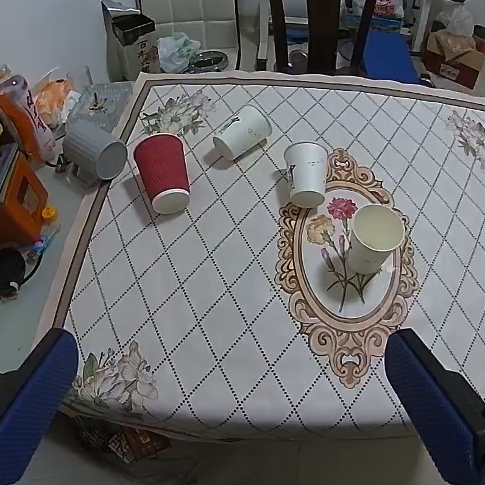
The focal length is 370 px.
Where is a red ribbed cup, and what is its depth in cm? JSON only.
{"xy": [162, 172], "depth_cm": 55.9}
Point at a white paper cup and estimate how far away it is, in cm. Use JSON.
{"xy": [306, 174], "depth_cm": 54.9}
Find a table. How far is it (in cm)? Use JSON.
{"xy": [202, 296], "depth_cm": 51.0}
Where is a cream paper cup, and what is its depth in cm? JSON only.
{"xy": [375, 242], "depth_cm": 44.1}
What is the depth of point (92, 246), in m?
0.568
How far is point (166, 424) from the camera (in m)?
0.429
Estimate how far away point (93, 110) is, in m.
0.727
